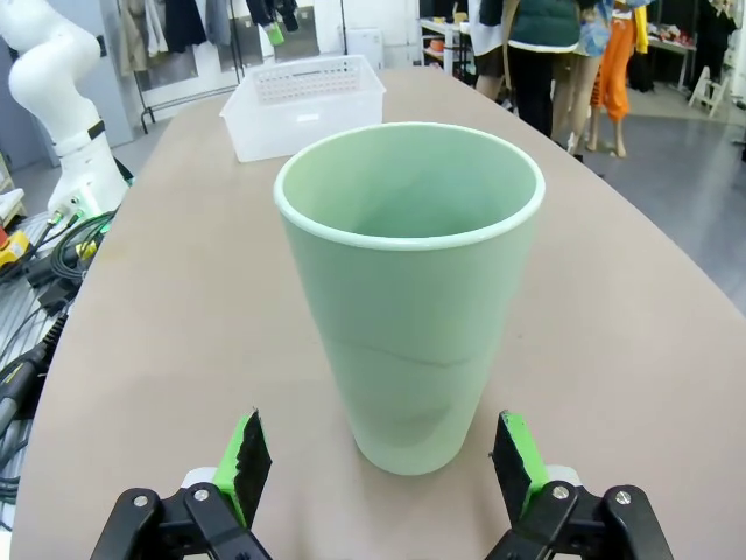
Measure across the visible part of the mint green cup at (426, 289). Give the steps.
Actual span ~ 7.3 cm
Opposite edges: (316, 325), (526, 257)
Span in the image = sqrt((526 - 316)**2 + (325 - 257)**2) = 221 px
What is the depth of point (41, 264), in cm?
59.6
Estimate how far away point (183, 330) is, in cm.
30.7
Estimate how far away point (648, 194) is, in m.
2.08
